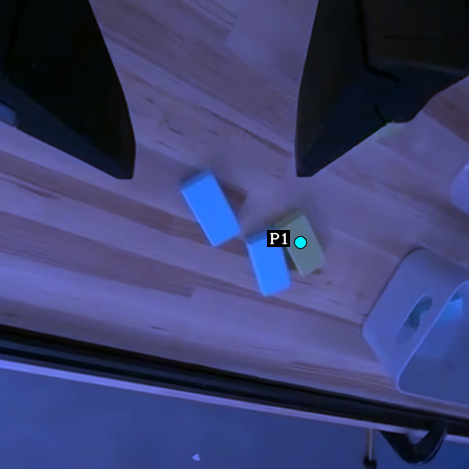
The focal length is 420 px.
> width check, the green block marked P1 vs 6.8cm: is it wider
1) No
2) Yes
1
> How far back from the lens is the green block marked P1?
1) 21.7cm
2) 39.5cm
2
